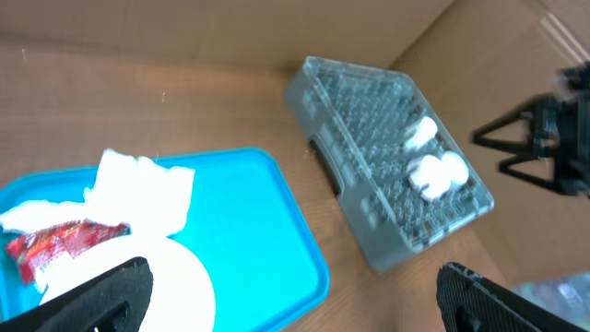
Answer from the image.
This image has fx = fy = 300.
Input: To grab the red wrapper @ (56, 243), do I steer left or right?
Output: left
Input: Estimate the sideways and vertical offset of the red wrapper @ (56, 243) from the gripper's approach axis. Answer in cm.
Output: left by 27.0, down by 15.2
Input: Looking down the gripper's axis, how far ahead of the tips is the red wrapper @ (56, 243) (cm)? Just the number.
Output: 19.0
